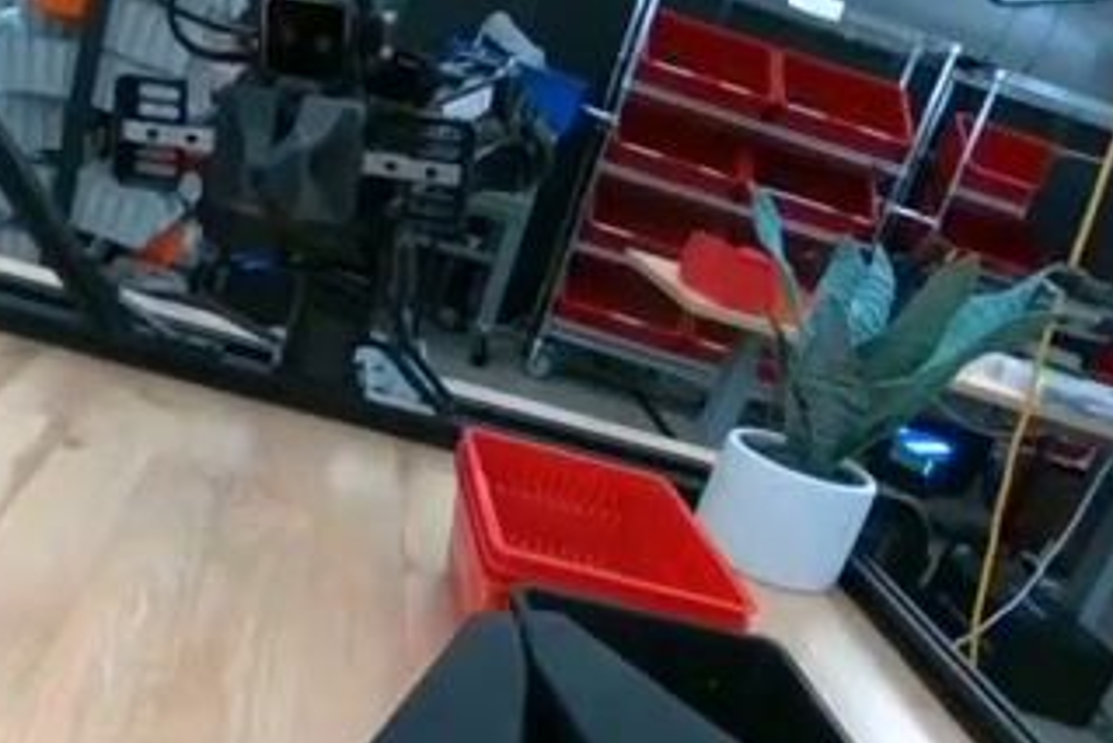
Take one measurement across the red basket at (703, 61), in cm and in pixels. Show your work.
Physical span ~ 46.2 cm
Edge pixels: (646, 43), (775, 86)
Apparent span = sqrt((775 - 646)**2 + (86 - 43)**2) = 136 px
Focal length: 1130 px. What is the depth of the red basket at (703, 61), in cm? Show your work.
Distance = focal length * physical span / apparent span = 1130 * 46.2 / 136 = 383.9 cm
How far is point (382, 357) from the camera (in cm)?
79.8
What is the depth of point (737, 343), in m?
2.706
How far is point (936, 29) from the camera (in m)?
4.352
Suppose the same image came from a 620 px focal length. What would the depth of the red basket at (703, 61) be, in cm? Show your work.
Distance = focal length * physical span / apparent span = 620 * 46.2 / 136 = 210.6 cm
